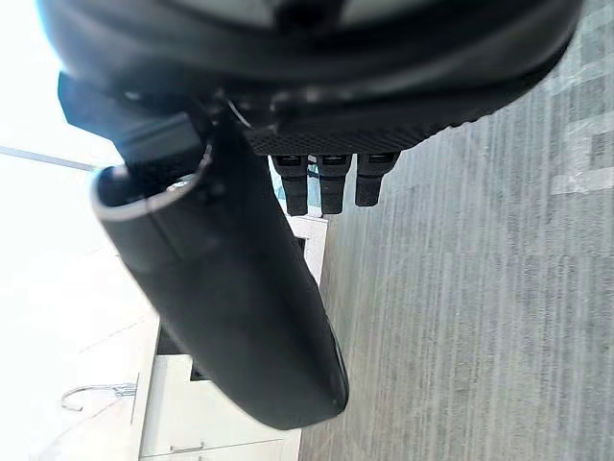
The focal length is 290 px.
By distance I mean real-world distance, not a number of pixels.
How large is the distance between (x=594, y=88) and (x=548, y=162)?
0.555ft

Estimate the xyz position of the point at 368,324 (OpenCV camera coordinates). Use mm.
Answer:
(225, 339, 1134)

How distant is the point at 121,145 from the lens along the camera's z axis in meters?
0.053

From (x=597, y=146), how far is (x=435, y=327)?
0.582m

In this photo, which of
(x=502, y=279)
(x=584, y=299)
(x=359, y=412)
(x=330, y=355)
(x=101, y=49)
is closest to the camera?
(x=101, y=49)

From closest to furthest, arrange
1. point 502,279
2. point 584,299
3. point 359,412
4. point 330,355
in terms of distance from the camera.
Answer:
point 330,355
point 584,299
point 502,279
point 359,412

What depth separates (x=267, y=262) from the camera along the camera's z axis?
0.051m

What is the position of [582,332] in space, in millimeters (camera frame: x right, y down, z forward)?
(541, 189, 571)

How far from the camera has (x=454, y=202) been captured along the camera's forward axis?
0.879 m

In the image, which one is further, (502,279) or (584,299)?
(502,279)

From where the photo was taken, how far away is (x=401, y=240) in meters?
1.047

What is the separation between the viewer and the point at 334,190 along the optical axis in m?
0.170

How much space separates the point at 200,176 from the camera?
4.4 centimetres

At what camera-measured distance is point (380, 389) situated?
102.8 centimetres

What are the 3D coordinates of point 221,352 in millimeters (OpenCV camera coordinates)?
(-17, 22, 54)

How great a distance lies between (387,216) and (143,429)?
1.287 m

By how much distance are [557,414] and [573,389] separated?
2.48 inches

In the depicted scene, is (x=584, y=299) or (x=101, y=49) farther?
(x=584, y=299)

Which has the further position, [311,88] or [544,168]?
[544,168]

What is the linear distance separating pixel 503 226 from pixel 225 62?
860 mm

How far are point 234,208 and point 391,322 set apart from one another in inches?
42.19

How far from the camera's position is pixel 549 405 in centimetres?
59.9

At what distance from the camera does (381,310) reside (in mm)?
1084
